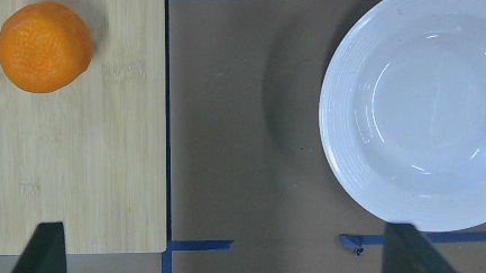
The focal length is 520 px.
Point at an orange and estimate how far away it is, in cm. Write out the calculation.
Position in the image: (43, 45)
Edges: (6, 76), (80, 17)
Span in pixels = sqrt((80 - 6)^2 + (76 - 17)^2) = 95 px
Real span ≈ 7.3 cm
Depth = focal length * real span / span in pixels = 520 * 7.3 / 95 = 40.0 cm
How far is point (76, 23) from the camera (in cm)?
41.1
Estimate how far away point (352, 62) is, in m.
0.439
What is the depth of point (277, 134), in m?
0.481
